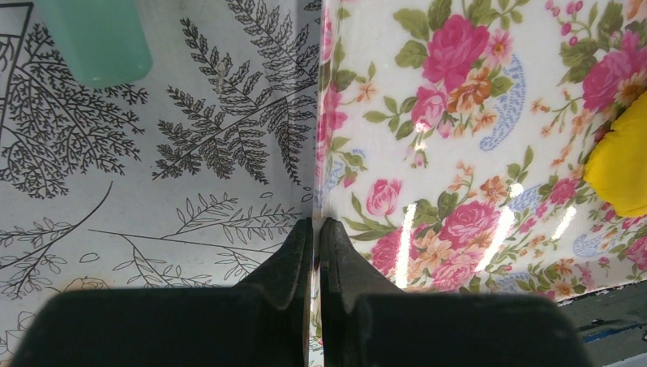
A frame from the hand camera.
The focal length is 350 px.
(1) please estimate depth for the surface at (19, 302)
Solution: 13.5 cm
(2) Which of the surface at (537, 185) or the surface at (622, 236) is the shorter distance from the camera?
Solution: the surface at (537, 185)
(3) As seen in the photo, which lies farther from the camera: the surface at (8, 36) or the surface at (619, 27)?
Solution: the surface at (619, 27)
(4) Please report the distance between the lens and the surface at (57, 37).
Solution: 7.8 cm
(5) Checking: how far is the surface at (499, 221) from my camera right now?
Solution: 17.8 cm
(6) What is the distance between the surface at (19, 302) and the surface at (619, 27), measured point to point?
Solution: 25.9 cm
